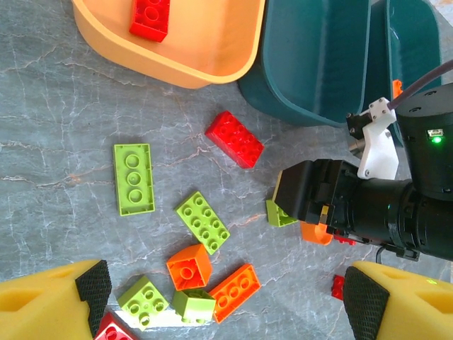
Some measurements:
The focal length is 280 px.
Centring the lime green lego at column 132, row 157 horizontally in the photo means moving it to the right.
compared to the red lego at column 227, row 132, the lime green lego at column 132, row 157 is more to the left in this shot.
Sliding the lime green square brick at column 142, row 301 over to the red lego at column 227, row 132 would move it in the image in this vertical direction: up.
